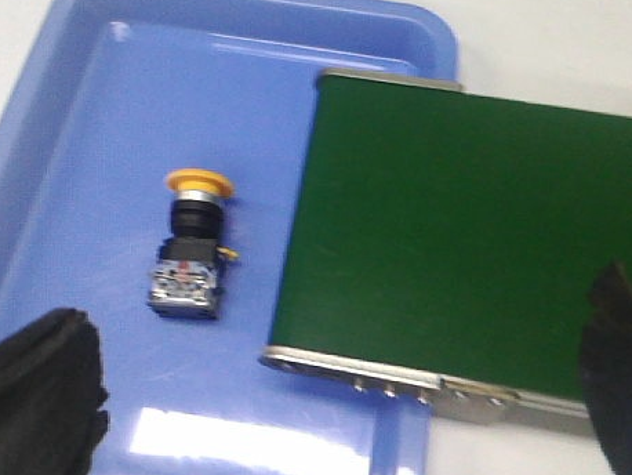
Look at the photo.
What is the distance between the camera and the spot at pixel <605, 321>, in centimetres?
10 cm.
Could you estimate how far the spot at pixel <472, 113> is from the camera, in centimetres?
35 cm.
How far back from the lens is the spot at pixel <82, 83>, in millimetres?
442 mm.
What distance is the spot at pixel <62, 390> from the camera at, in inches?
4 in.
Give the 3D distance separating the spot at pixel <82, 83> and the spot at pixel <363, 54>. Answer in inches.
7 in.
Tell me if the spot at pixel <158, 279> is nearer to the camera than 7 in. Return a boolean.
False
